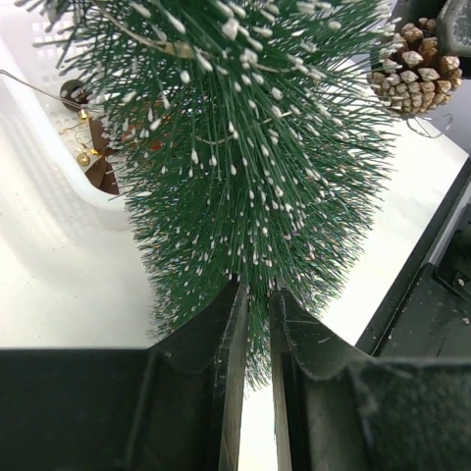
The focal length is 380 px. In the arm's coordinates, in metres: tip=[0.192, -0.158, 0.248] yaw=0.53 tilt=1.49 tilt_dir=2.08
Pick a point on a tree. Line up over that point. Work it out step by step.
Tree: pixel (243, 120)
Going straight down, the gripper lands at: (172, 405)
Gap right in the image ≈ -0.022 m, after correcting for the viewing angle (in raw pixels, the point is right of the landing spot)
Gap up in the image ≈ 0.027 m
Image right, in the arm's axes = (cos(yaw), sin(yaw)) = (cos(0.53), sin(0.53)) = (0.863, 0.506)
Image up, in the arm's axes = (-sin(yaw), cos(yaw)) = (-0.506, 0.863)
Move = gap right · image right + gap up · image up = -0.022 · (0.863, 0.506) + 0.027 · (-0.506, 0.863) = (-0.033, 0.012) m
Goal = tip + move = (0.192, -0.158) + (-0.033, 0.012) = (0.159, -0.146) m
Distance to move = √((-0.033)² + 0.012²) = 0.035 m
Lined up before moving (within 0.02 m)? 0.035 ≥ 0.02, so no
